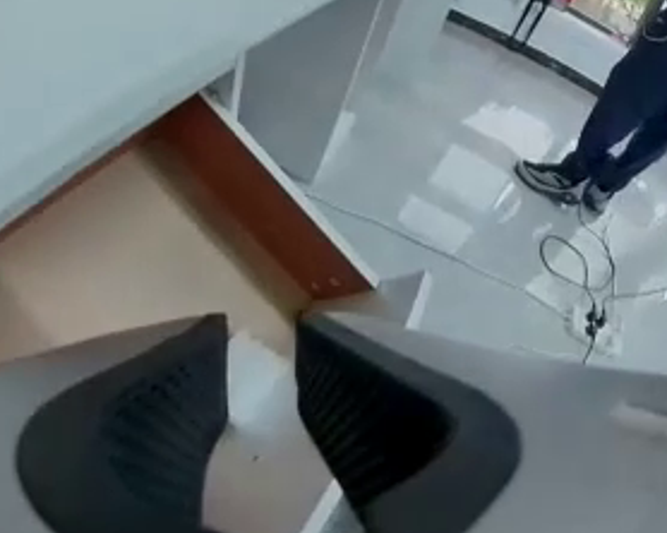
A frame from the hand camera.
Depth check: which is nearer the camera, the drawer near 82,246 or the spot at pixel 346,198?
the drawer near 82,246
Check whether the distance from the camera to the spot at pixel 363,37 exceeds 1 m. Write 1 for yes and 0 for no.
0
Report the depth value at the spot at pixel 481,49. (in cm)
213.7 cm
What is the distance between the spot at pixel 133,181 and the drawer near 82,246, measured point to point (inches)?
3.3 in
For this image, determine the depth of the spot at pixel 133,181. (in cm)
31.9 cm
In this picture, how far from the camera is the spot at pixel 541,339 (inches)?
42.7 in
